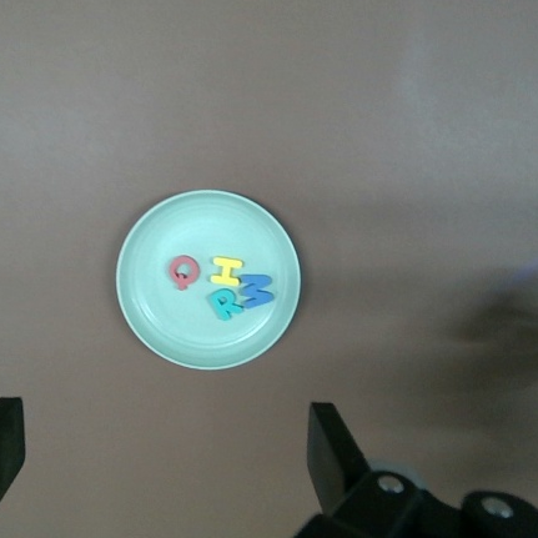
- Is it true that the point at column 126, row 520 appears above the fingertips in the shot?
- no
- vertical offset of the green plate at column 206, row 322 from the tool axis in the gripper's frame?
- 6.2 cm down
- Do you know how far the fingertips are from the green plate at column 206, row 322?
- about 39.1 cm
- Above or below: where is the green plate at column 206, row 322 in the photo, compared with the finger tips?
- above
